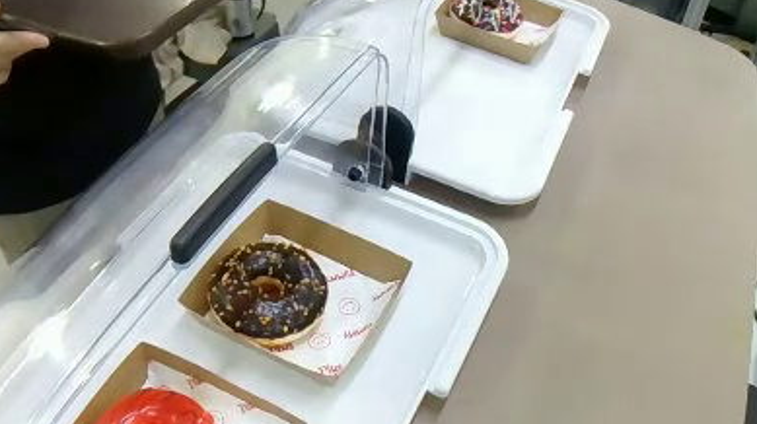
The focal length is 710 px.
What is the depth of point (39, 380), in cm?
29.6
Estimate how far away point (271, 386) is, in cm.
51.1
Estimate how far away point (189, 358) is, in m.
0.517
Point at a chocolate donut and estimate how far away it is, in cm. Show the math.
Position in the image: (267, 290)
Edge pixels: (217, 265), (320, 316)
Size in the image = √((320 − 217)² + (316 − 265)²) = 115 px
Actual size ≈ 9.0 cm
Depth = focal length × actual size ÷ size in the image = 710 × 9.0 ÷ 115 = 55.6 cm
